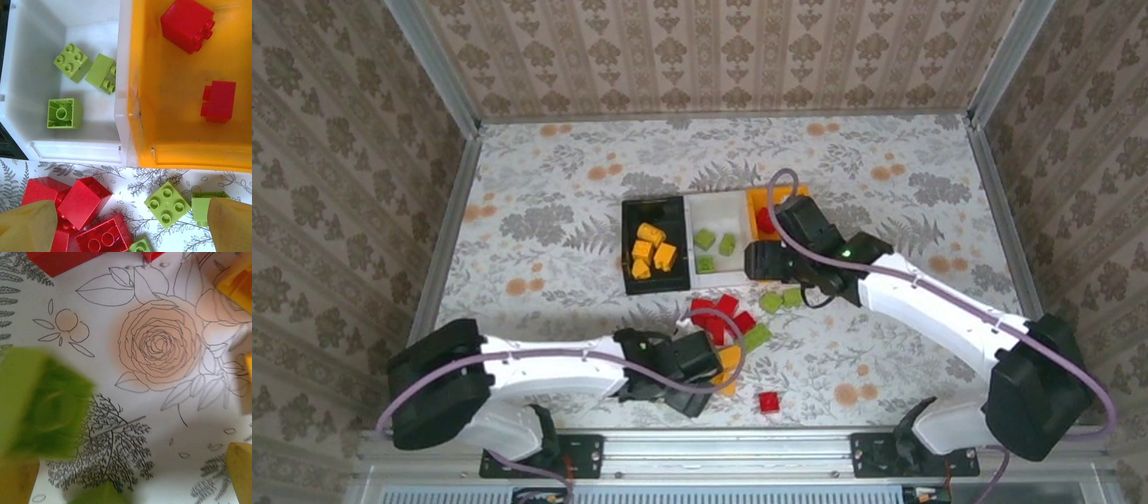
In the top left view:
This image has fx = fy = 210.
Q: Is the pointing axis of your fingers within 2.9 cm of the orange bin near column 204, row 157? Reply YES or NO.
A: NO
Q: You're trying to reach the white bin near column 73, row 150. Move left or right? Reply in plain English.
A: Should be left.
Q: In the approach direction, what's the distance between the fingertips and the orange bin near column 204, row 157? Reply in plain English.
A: I'd say 7.7 cm.
